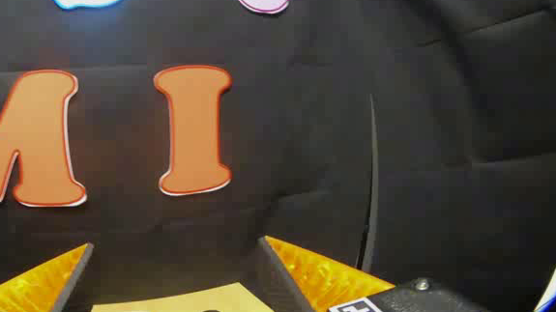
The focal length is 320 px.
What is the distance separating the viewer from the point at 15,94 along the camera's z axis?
1.386 ft

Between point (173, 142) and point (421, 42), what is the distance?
734mm

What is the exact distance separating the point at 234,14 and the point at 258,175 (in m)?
0.43

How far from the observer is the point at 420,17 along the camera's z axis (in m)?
0.76

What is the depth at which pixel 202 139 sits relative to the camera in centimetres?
64.6

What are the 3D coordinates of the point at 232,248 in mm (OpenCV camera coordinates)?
(-102, 276, 784)

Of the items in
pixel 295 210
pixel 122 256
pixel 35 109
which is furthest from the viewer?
pixel 295 210

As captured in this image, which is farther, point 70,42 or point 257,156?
point 257,156

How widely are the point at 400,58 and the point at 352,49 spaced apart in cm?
15.0

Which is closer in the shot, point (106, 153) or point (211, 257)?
point (106, 153)

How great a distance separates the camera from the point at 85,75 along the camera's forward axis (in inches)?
19.49

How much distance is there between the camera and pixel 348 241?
0.93 m

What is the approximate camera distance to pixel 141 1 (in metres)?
0.54

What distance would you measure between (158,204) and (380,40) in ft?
2.56

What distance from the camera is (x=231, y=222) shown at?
2.465 feet

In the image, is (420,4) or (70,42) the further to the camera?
(420,4)

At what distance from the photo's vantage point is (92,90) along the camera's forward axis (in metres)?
0.51

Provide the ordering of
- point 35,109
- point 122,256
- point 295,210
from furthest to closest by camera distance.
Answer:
point 295,210
point 122,256
point 35,109

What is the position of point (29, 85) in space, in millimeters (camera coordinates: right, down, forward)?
(-459, -142, 434)

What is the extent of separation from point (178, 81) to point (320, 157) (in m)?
0.43

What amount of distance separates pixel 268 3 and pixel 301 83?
9.50 inches

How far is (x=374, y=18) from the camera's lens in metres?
0.83

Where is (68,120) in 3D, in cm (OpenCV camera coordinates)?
(-39.5, -6.9, 49.2)
